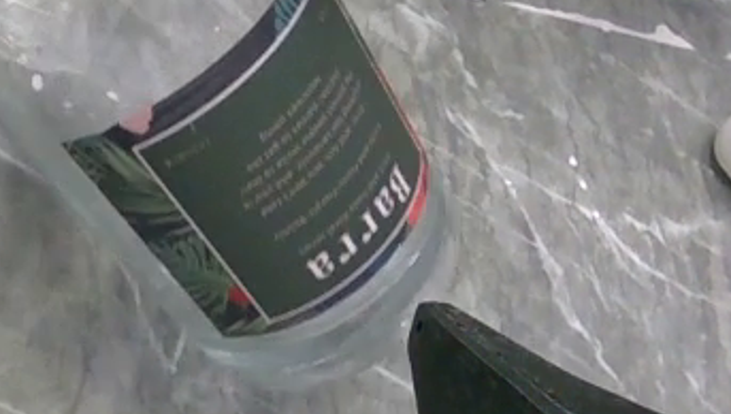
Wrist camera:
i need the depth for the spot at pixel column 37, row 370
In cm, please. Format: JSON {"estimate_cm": 28.7}
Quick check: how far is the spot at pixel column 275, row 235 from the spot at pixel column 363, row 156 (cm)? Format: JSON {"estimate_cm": 3.1}
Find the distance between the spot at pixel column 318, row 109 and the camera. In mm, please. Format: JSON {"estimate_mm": 224}
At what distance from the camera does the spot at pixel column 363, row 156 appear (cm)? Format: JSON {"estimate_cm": 24.0}
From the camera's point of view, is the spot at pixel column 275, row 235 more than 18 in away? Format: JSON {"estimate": false}
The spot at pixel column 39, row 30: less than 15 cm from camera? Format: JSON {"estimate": false}
